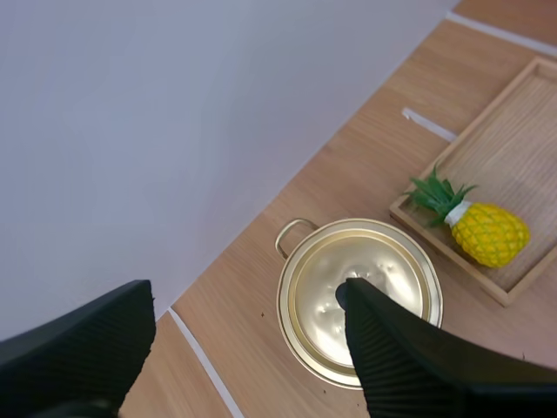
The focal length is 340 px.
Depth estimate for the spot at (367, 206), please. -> 398 millimetres
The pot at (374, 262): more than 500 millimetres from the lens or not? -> No
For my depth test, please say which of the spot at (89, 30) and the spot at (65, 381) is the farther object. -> The spot at (89, 30)
